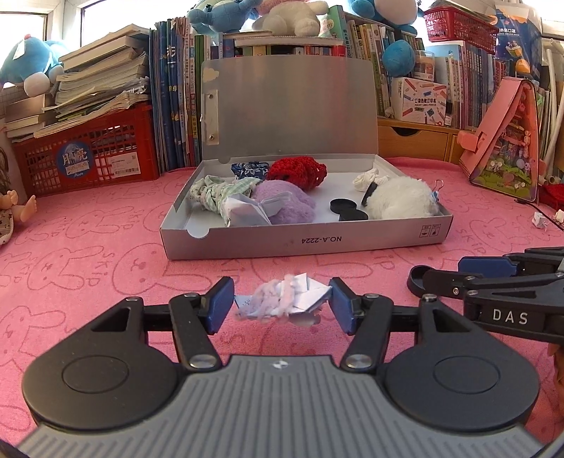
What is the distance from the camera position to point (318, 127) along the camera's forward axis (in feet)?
1.459

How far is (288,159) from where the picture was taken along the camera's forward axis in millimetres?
330

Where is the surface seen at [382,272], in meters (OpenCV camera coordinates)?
(0.091, 0.046, 0.224)

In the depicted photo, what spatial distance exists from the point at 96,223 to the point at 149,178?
16.4 centimetres

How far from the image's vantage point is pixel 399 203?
0.870 feet

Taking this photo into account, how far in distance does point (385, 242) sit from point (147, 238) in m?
0.258

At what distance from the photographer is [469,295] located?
0.374ft

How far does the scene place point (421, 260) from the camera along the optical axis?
23.7 cm

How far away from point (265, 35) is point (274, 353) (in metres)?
0.505

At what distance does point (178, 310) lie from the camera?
8.6 cm

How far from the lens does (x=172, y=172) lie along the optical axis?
0.467 metres

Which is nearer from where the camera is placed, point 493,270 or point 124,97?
point 493,270

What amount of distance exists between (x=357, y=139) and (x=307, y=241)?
29.4 centimetres

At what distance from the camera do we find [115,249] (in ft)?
0.833

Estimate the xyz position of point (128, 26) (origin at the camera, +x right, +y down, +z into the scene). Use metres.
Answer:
(-0.258, -0.327, 0.293)

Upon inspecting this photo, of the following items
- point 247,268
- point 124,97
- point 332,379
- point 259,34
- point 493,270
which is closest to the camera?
point 332,379

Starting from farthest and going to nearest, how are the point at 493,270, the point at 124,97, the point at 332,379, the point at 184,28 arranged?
the point at 184,28, the point at 124,97, the point at 493,270, the point at 332,379

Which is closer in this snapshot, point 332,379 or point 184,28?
point 332,379

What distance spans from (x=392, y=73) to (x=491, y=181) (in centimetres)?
30.6

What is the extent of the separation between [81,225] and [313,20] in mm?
537

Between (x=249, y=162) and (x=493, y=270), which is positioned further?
(x=249, y=162)

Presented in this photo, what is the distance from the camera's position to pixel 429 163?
19.49 inches

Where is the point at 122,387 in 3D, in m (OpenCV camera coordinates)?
(-0.038, 0.039, 0.044)
